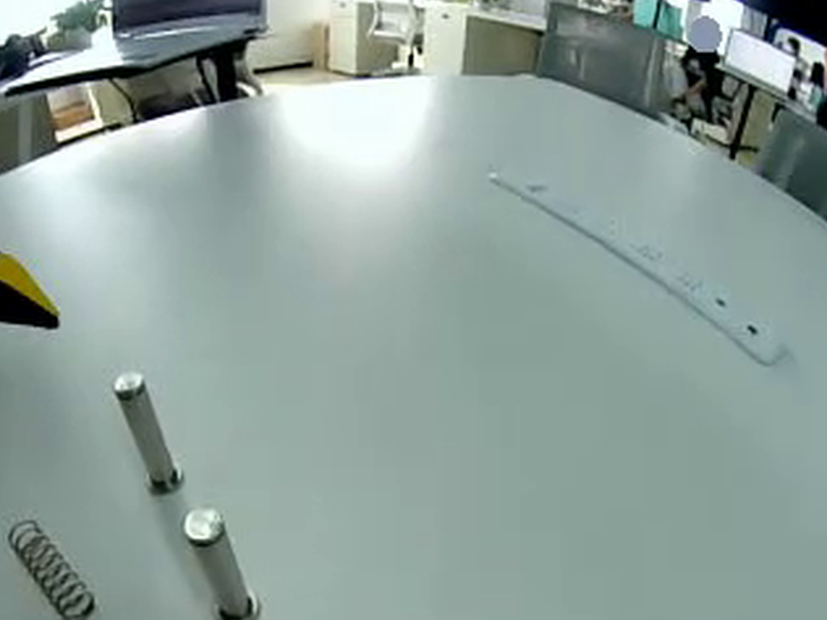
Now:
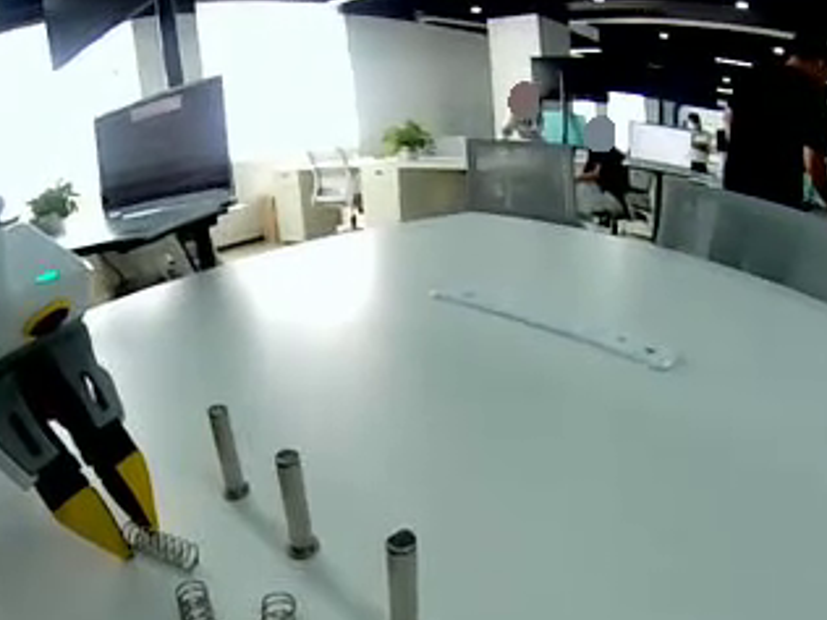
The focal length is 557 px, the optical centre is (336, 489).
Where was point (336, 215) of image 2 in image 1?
[392, 51]
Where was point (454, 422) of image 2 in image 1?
[490, 396]
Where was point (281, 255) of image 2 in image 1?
[317, 92]
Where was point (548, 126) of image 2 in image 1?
[638, 9]
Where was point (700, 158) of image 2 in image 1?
[794, 84]
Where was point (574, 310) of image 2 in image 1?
[663, 237]
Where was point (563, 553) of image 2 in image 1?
out of view
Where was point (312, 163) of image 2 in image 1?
out of view
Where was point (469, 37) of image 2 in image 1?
out of view
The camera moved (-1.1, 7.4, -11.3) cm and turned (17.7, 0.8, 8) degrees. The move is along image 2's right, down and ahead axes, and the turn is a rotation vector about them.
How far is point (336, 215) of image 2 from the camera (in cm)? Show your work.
Match in image 1: (392, 51)
Lens distortion: too large to triangulate
Depth by eye ≈ 431.5 cm
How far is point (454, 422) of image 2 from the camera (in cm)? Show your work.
Match in image 1: (490, 396)
Lens distortion: small
Corrected for the turn = (490, 396) rotated by (-17.7, -0.8, -8) degrees = (478, 549)
Shift in y = 549 - 422 = 127 px
Pixels from centre = 549 - 489 = 60 px
Depth = (focal length · move down - pixels from centre · move ahead) / shift = (557 · 7.4 - 60 · (-11.3)) / 127 = (4121.8 - (-678)) / 127 = 4799.8 / 127 = 37.8 cm
